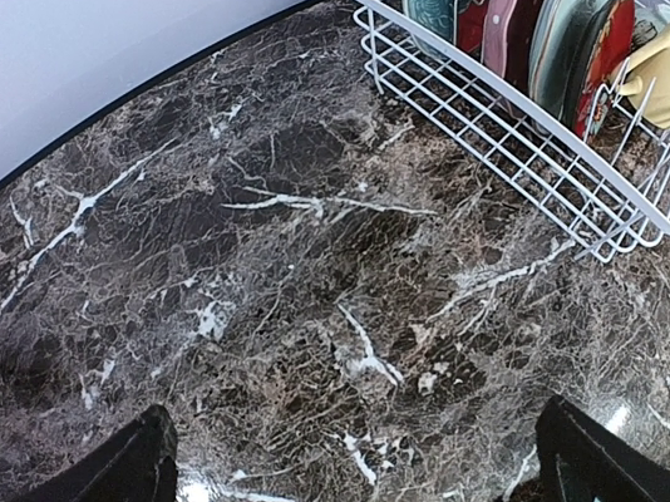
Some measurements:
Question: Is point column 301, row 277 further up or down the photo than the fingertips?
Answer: Up.

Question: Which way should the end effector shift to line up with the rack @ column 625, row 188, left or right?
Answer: Right.

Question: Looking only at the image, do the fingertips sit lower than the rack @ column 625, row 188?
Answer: Yes.

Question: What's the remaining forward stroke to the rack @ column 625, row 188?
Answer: About 146 mm.

